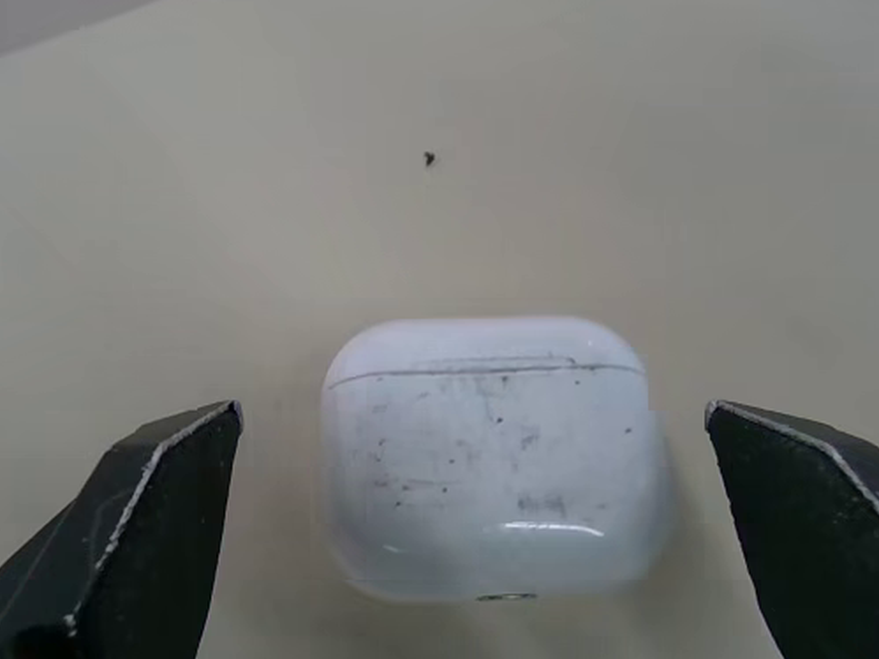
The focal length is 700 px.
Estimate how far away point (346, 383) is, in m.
0.101
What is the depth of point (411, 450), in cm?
9.5
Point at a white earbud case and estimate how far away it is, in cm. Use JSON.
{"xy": [490, 457], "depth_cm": 9.5}
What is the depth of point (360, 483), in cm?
9.5
